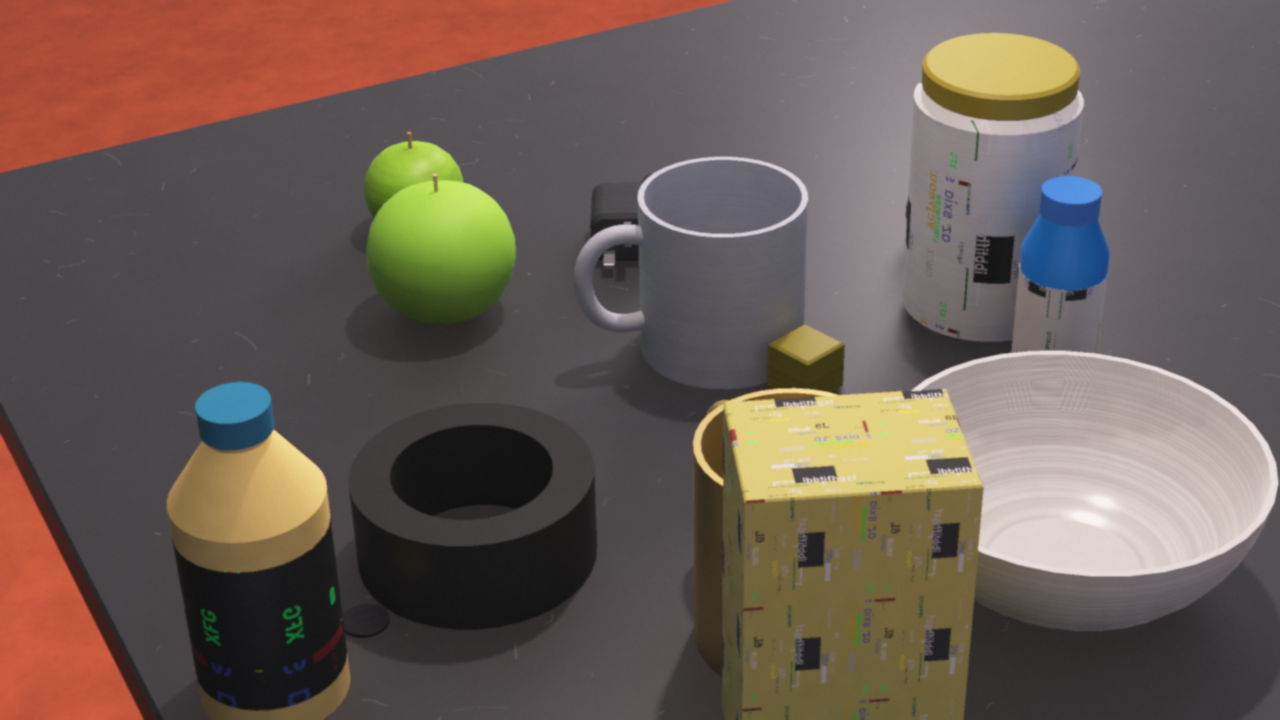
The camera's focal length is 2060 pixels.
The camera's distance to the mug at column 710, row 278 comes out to 106.2 cm.
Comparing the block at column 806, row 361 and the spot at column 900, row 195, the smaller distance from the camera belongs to the block at column 806, row 361.
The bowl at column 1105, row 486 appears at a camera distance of 99.6 cm.
